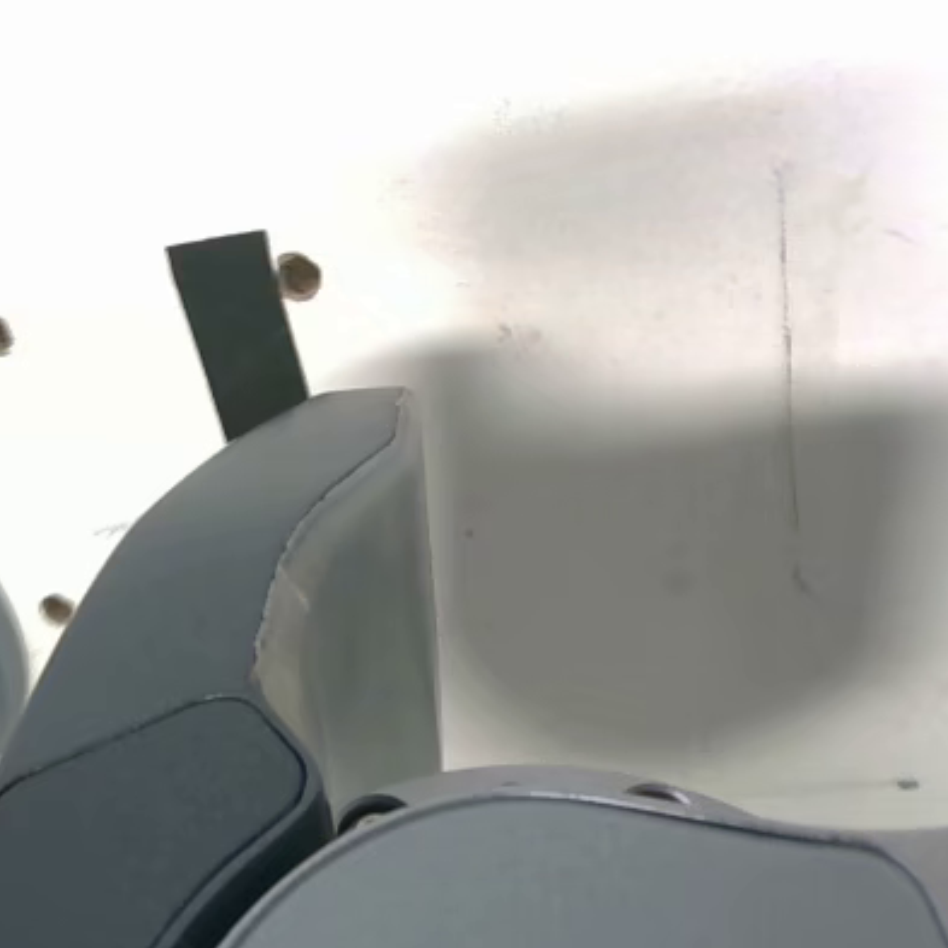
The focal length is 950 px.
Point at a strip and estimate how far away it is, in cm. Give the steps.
Position in the image: (240, 336)
Endpoints: (195, 345), (288, 320)
Span in the image = sqrt((288 - 195)**2 + (345 - 320)**2) = 96 px
Real span ~ 2.0 cm
Distance = focal length * real span / span in the image = 950 * 2.0 / 96 = 19.8 cm
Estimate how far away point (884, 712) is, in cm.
21.3
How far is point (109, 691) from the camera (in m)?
0.079
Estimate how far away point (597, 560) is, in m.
0.201
